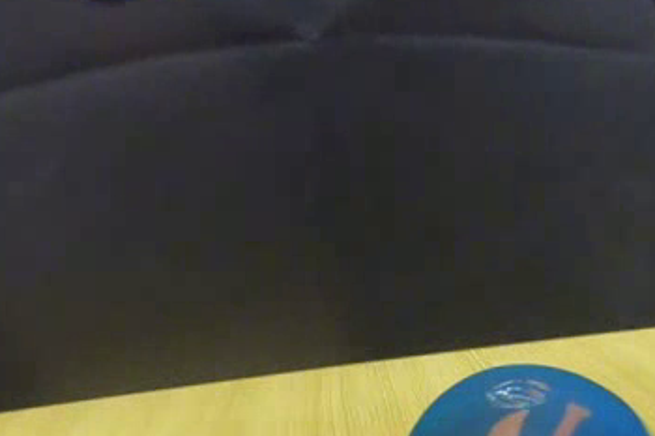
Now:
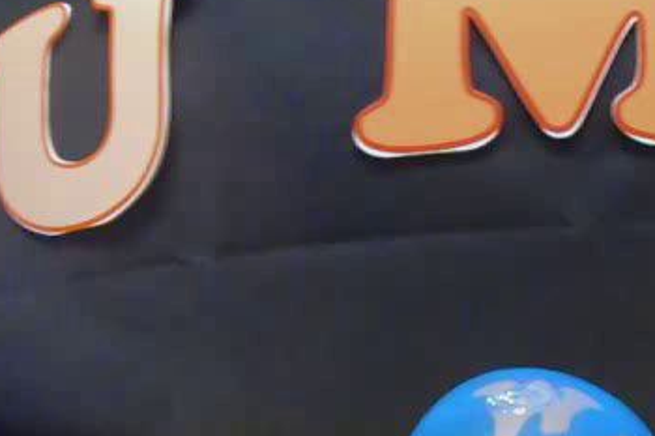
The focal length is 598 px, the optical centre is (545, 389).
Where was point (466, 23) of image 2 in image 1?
out of view
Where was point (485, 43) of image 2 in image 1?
out of view
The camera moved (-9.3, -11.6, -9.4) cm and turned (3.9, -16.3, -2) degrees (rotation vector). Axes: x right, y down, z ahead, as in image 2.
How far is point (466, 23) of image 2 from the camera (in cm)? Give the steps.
Match in image 1: out of view, so can't triangulate
Estimated depth: about 41.2 cm
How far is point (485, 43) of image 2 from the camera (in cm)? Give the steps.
Match in image 1: out of view, so can't triangulate
Estimated depth: about 42.6 cm
